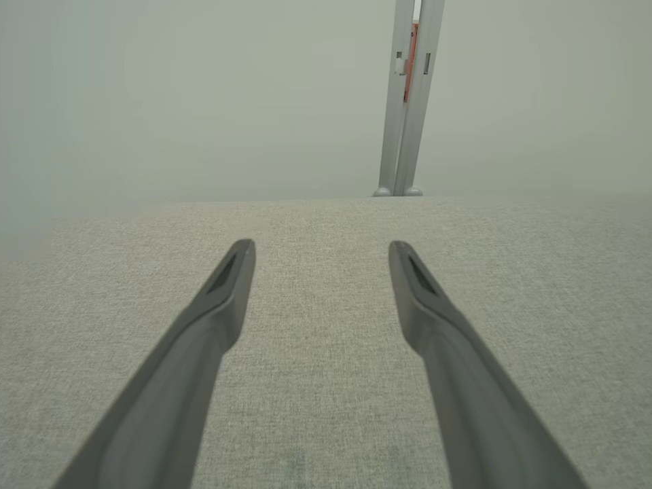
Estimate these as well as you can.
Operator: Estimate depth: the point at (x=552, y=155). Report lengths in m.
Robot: 0.700
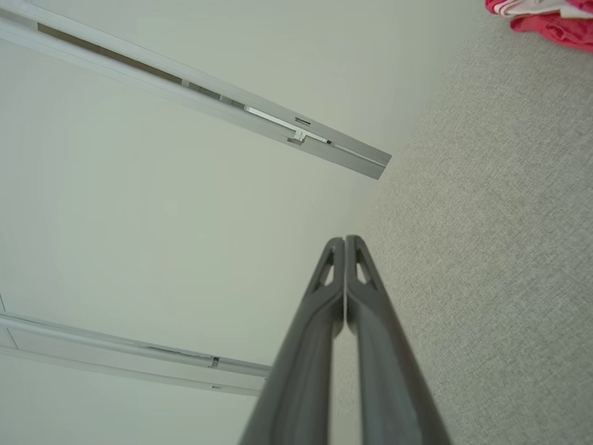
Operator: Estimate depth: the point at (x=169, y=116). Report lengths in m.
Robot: 0.721
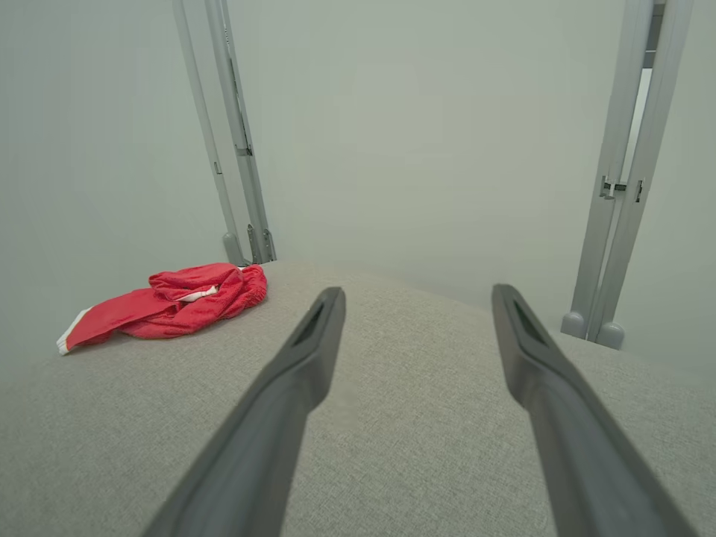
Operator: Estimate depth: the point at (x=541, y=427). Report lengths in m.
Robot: 0.070
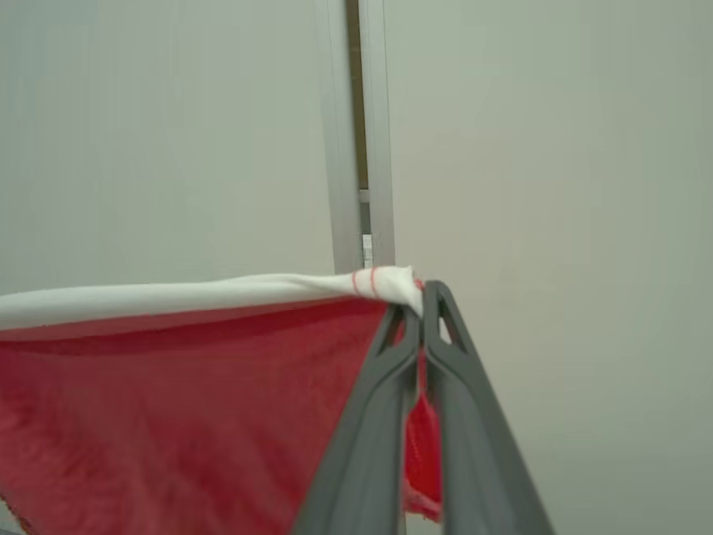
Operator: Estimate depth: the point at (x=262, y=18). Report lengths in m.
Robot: 0.485
